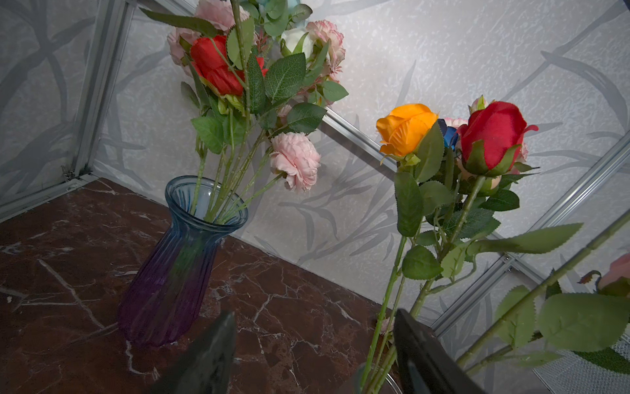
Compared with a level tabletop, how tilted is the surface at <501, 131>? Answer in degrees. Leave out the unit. 74
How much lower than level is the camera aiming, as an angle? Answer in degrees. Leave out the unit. 17
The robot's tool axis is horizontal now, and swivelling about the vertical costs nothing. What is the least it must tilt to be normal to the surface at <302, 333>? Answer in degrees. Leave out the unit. 90
